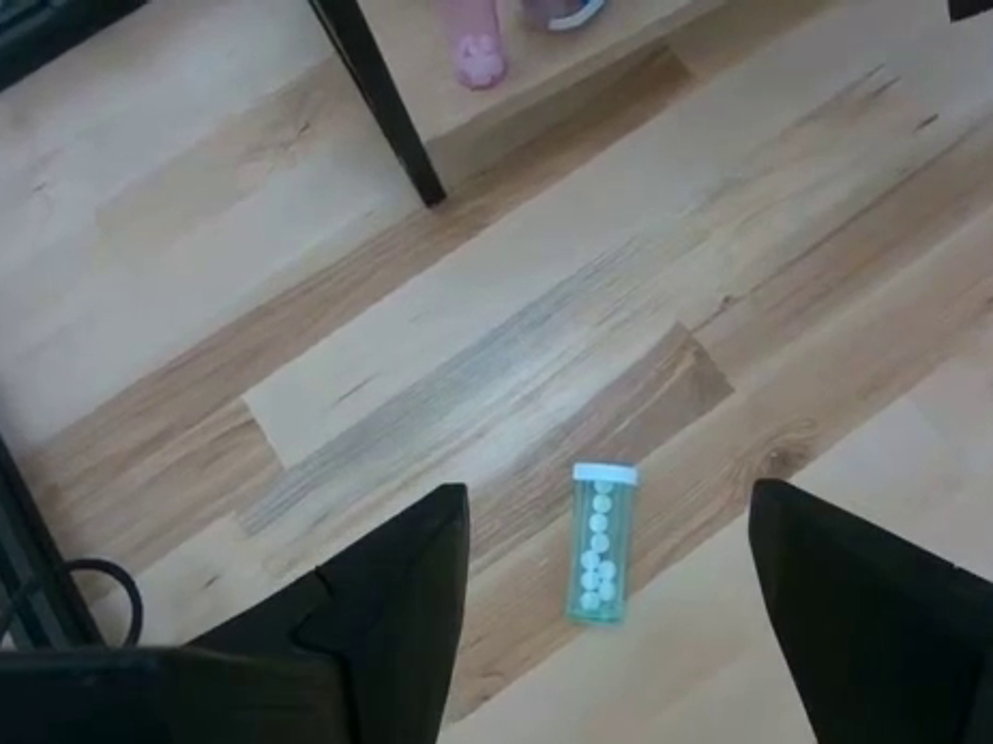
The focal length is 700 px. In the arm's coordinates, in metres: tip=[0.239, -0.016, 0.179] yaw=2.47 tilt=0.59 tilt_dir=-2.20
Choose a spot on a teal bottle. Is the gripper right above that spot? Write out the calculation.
Teal bottle: pixel (597, 564)
Spot straight below the gripper: (584, 546)
Offset right in the image ≈ 0.006 m
Offset up in the image ≈ -0.007 m
Image right, in the arm's axes = (cos(yaw), sin(yaw)) = (cos(2.47), sin(2.47)) = (-0.783, 0.622)
Image up, in the arm's axes = (-sin(yaw), cos(yaw)) = (-0.622, -0.783)
Move = offset right × image right + offset up × image up = 0.006 × (-0.783, 0.622) + (-0.007) × (-0.622, -0.783) = (0.000, 0.009) m
Target = tip + move = (0.239, -0.016) + (0.000, 0.009) = (0.239, -0.007) m
Length of the move = √(0.000² + 0.009²) = 0.009 m
Lined up (within 0.02 m)? 0.009 < 0.02, so yes
